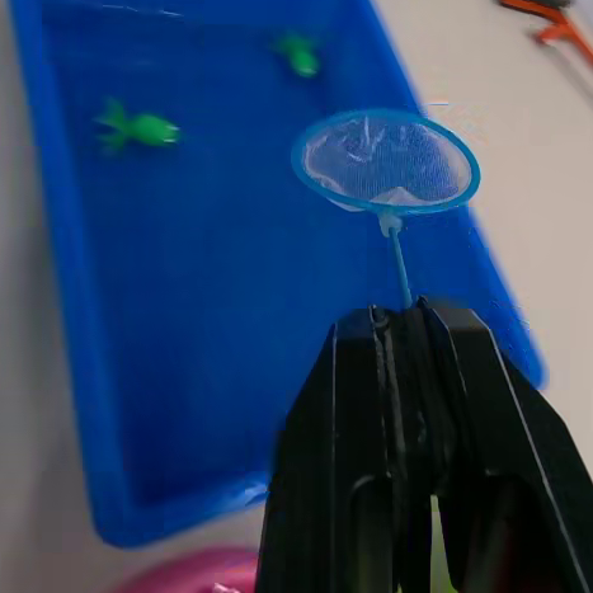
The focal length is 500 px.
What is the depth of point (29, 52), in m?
0.209
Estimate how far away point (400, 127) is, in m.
0.212
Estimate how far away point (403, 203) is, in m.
0.189
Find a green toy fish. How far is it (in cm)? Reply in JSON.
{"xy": [151, 130], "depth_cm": 25.9}
